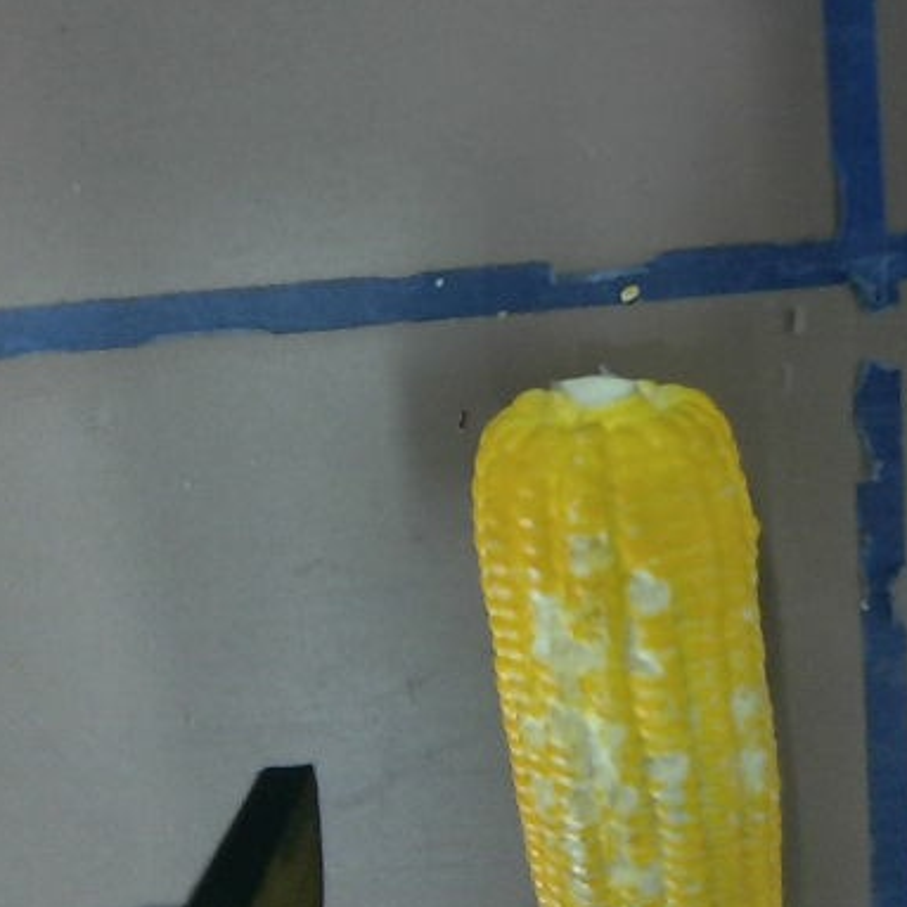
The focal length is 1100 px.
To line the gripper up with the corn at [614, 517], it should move 0.2 inches to the left and 1.5 inches up.
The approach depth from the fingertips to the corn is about 0.5 inches.
